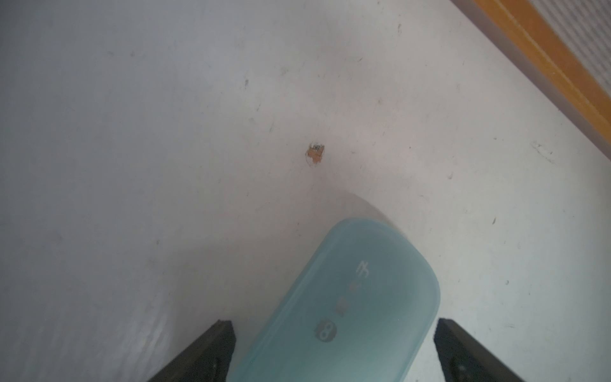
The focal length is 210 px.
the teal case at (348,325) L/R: Right.
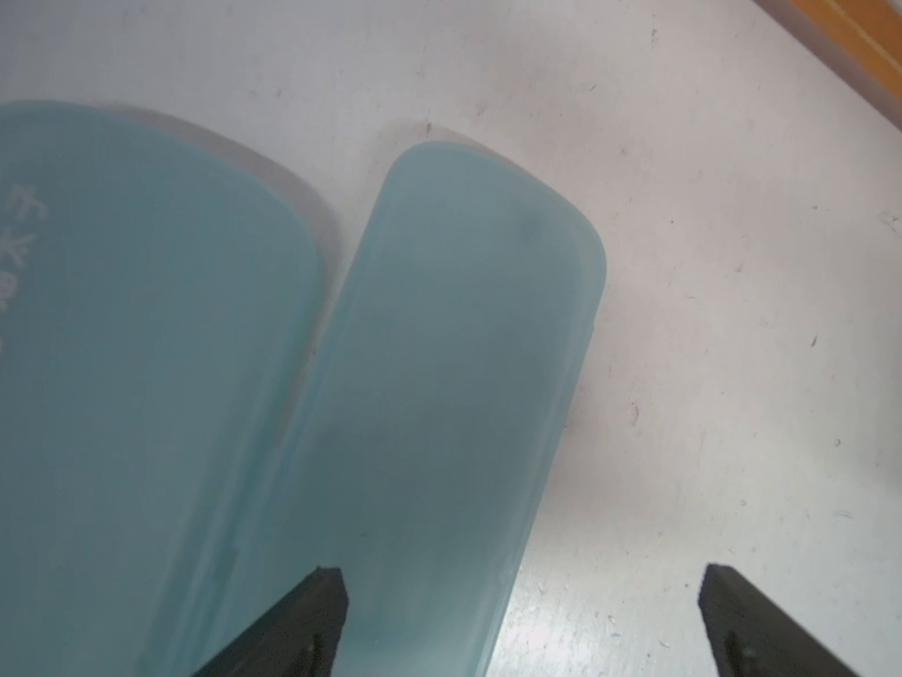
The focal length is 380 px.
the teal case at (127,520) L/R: Left.
